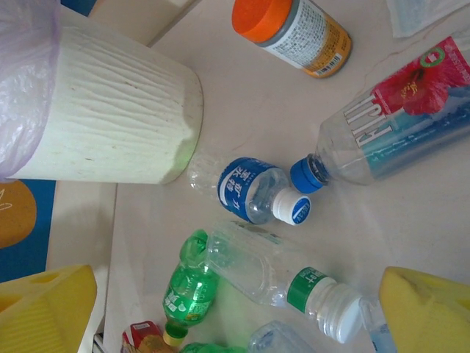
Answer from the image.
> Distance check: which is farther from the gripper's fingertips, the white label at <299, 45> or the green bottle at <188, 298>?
The green bottle
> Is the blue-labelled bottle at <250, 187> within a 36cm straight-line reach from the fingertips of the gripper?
Yes
